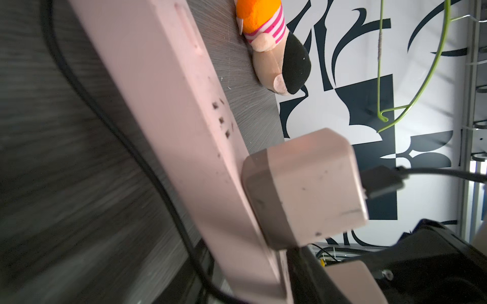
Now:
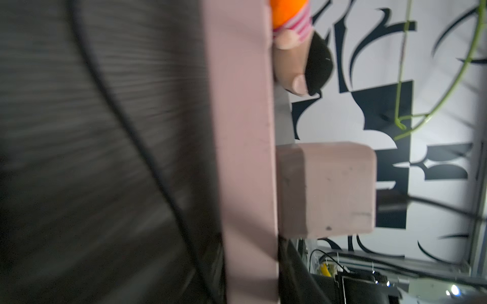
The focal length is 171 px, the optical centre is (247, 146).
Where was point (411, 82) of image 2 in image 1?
[390, 76]
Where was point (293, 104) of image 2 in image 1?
[281, 104]
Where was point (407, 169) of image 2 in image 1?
[394, 160]
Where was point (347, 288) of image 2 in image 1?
on the gripper
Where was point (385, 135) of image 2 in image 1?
[370, 129]
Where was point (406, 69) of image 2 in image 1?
[383, 64]
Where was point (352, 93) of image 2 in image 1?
[336, 90]
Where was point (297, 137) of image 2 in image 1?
[286, 136]
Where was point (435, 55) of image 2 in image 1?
[410, 50]
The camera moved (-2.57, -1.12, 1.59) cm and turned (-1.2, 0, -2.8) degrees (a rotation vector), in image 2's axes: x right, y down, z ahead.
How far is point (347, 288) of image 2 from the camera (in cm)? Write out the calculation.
Match in image 1: it moves with the camera, so can't triangulate
Depth ≈ 6.0 cm
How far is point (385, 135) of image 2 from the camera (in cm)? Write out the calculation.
Match in image 1: (370, 129)
Lens distortion: small
With the camera's turn undone = (370, 129) rotated by (1.2, 0, 2.8) degrees = (371, 131)
Disparity in x = 371 − 385 = -14 px
Pixels from centre = 371 − 247 = 124 px
Depth = (focal length × move right − pixels from centre × move ahead) ÷ disparity = (171 × (-2.57) − 124 × 1.59) ÷ (-14) = (-439.47 − 197.16) ÷ (-14) = -636.63 ÷ (-14) = 45.5 cm
